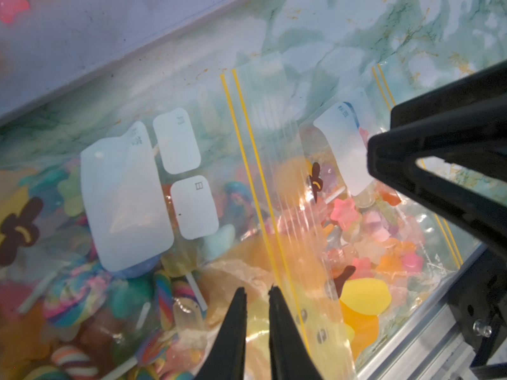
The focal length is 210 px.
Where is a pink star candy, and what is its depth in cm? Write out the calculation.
Location: (343, 214)
Endpoints: (334, 220), (354, 201)
Size in pixels = √((354 − 334)² + (220 − 201)²) = 28 px
Real size ≈ 1.9 cm
Depth = focal length × real size ÷ size in pixels = 210 × 1.9 ÷ 28 = 14.2 cm
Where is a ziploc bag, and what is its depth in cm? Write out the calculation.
Location: (390, 254)
Endpoints: (341, 88), (409, 315)
Size in pixels = √((409 − 341)² + (315 − 88)²) = 237 px
Real size ≈ 18.8 cm
Depth = focal length × real size ÷ size in pixels = 210 × 18.8 ÷ 237 = 16.7 cm
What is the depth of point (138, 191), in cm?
9.9
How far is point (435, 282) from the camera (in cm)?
18.6
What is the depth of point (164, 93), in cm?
13.4
